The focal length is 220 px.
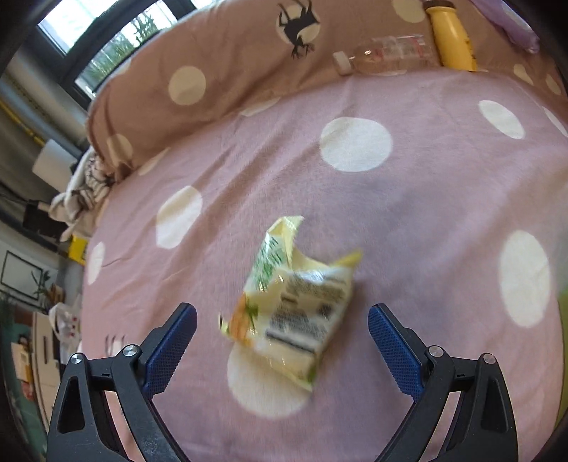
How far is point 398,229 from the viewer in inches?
5.19

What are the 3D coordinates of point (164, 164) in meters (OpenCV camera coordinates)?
(-0.173, -0.116, 0.275)

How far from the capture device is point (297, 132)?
0.198 m

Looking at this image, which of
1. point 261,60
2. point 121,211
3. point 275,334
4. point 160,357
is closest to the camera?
point 160,357

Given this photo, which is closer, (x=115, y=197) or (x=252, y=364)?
(x=252, y=364)

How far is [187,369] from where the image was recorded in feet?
0.476

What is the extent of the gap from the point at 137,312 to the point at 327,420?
0.648ft

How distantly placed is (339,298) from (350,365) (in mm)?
45

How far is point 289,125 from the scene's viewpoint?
20.6cm

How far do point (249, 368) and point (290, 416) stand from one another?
0.147 feet

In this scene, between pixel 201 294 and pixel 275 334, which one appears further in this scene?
pixel 201 294

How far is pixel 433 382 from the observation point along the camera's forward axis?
1.88 inches

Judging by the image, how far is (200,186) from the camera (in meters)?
0.214

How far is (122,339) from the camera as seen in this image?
0.177 meters

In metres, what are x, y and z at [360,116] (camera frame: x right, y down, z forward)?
(0.077, -0.125, 0.181)

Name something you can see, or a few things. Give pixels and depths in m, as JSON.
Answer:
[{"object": "pink dotted bedspread", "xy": [408, 199], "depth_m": 0.136}]

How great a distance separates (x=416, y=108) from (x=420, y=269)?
171mm

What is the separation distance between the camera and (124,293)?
0.199 metres
